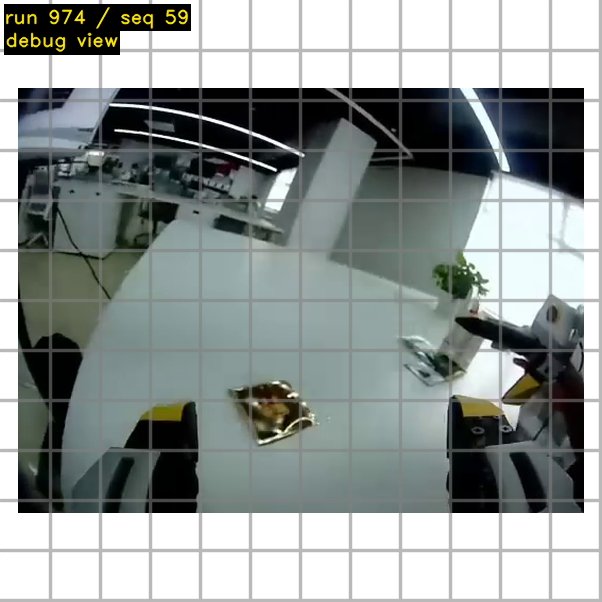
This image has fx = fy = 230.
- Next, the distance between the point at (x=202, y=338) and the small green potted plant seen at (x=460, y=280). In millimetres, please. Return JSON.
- {"estimate_mm": 1221}
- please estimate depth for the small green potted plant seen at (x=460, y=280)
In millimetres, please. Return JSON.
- {"estimate_mm": 981}
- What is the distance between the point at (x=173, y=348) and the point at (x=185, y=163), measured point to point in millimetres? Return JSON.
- {"estimate_mm": 5652}
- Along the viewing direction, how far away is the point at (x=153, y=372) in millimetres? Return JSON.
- {"estimate_mm": 163}
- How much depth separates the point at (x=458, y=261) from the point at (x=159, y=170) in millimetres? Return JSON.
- {"estimate_mm": 2639}
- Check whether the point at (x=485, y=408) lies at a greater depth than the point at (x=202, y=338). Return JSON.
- {"estimate": false}
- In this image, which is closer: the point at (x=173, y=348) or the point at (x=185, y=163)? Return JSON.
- {"estimate": "point at (x=173, y=348)"}
